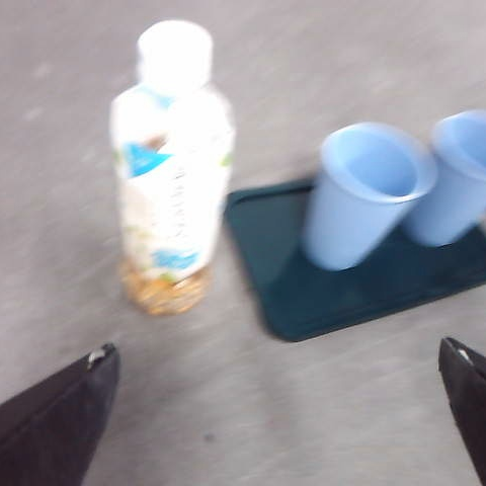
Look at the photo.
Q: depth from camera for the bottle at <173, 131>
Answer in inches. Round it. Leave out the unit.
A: 9
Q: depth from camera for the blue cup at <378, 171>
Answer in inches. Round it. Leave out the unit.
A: 16
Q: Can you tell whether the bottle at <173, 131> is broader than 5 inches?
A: No.
